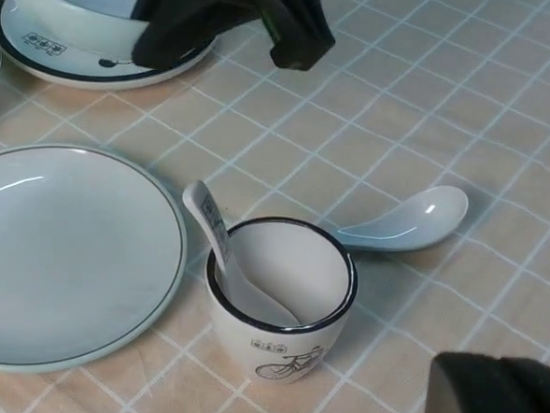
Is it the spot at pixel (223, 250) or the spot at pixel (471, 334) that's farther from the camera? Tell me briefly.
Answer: The spot at pixel (471, 334), I'd say.
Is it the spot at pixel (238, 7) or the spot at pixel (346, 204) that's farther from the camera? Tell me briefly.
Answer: The spot at pixel (346, 204), I'd say.
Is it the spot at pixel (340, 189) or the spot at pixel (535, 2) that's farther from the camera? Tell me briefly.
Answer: The spot at pixel (535, 2), I'd say.
